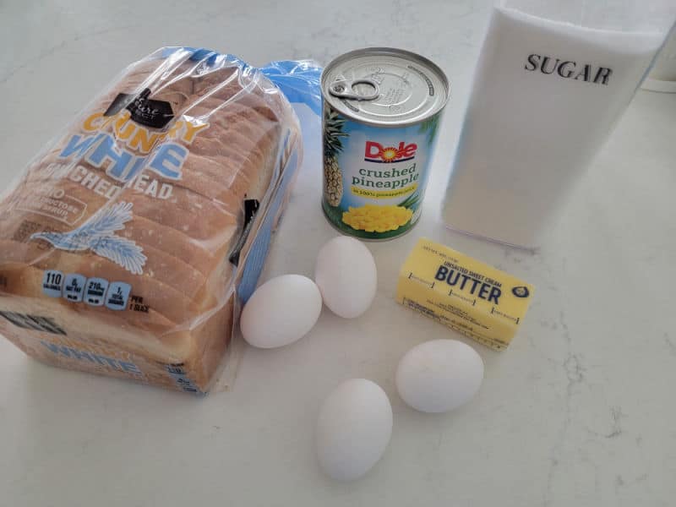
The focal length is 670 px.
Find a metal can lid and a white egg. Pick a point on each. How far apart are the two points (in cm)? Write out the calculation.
Metal can lid: at (384, 86), depth ≈ 45.9 cm
White egg: at (353, 428), depth ≈ 39.1 cm
Offset across the image ≈ 21.6 cm
Depth offset = 45.9 - 39.1 = 6.8 cm
Distance = √(offset across the image² + depth offset²) = √(21.6² + 6.8²) = 22.6 cm
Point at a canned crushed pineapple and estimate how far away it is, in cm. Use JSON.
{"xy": [379, 139], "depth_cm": 43.8}
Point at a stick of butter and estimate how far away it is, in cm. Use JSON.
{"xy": [464, 293], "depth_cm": 44.9}
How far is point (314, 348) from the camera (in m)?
0.462
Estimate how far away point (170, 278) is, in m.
0.388
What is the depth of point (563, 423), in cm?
43.7
